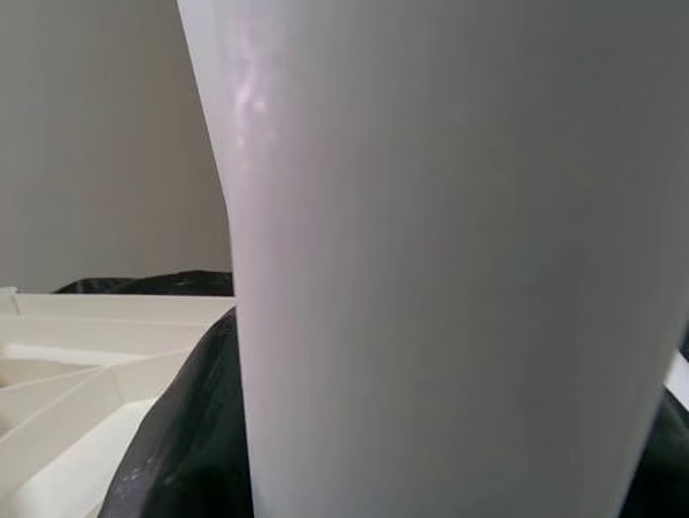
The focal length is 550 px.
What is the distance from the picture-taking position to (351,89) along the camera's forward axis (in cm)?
4.6

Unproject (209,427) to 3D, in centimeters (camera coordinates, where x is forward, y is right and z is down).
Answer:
(6.1, -1.5, 1.8)

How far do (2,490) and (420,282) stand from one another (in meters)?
0.34

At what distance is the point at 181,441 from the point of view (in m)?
0.06

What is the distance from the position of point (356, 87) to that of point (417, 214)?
0.039 ft

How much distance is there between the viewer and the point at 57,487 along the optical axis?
0.30 meters

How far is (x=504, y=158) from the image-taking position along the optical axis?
0.147ft

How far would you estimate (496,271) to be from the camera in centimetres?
4.9

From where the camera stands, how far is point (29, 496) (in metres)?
0.29

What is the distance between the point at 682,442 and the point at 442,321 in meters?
0.04

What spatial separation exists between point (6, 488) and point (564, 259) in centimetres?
34.7

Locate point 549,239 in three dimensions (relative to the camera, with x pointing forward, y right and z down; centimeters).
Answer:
(4.8, 1.8, -0.2)

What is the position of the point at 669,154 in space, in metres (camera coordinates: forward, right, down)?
(0.047, 0.028, -0.009)

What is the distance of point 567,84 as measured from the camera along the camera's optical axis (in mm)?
43

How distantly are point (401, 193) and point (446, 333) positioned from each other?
0.01 metres

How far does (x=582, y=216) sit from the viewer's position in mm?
47

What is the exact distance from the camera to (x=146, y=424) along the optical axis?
2.48 inches
